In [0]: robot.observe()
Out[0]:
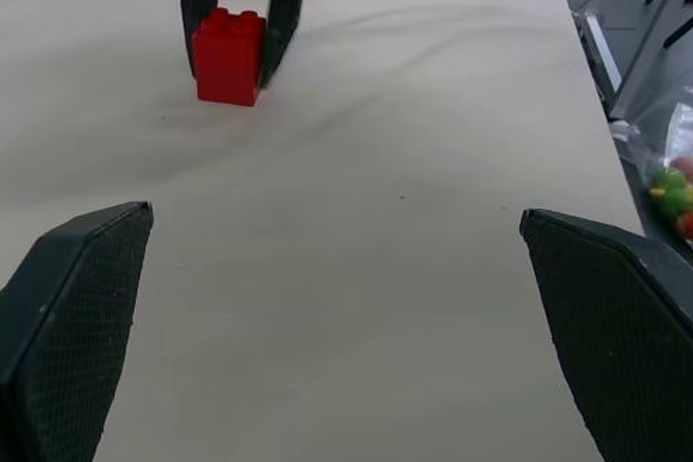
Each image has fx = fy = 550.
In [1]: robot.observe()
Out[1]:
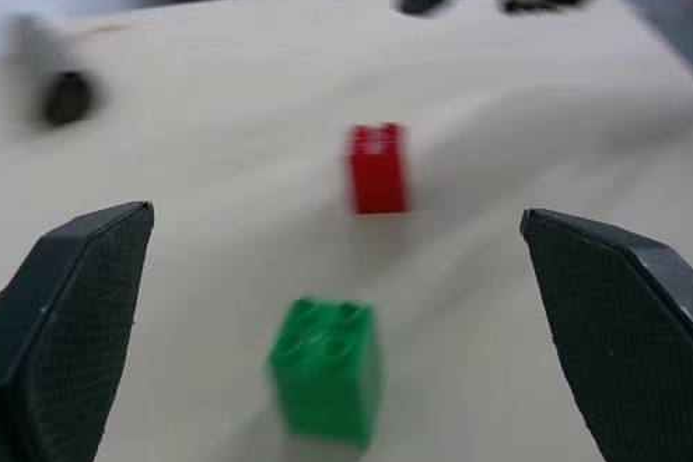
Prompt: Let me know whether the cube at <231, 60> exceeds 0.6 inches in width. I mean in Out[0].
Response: Yes.

